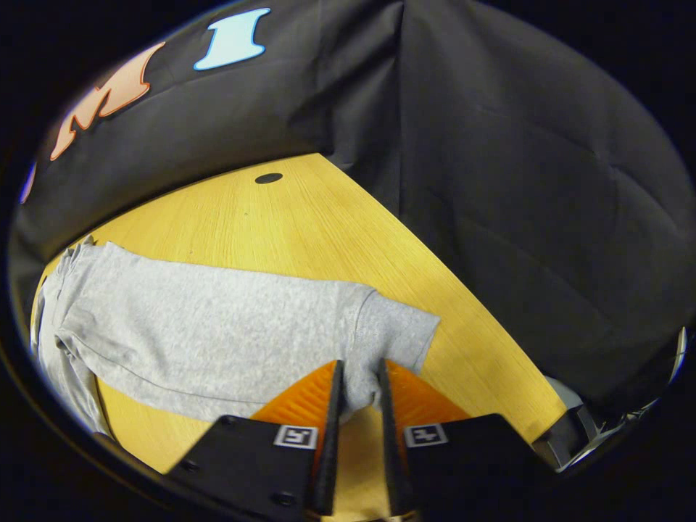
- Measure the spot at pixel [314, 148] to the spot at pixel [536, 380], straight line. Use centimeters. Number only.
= 68.9
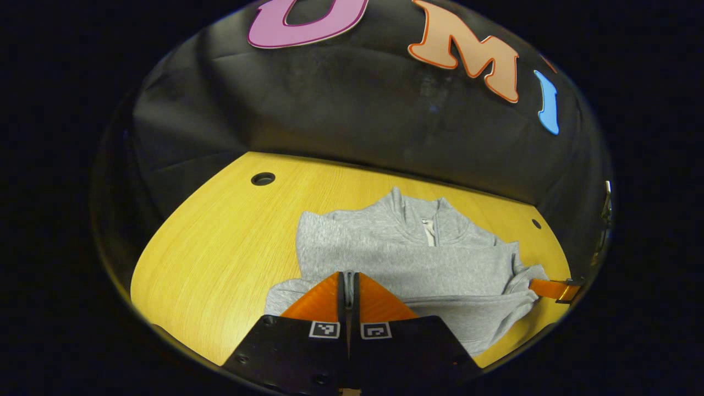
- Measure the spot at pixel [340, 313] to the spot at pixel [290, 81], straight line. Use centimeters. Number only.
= 42.3
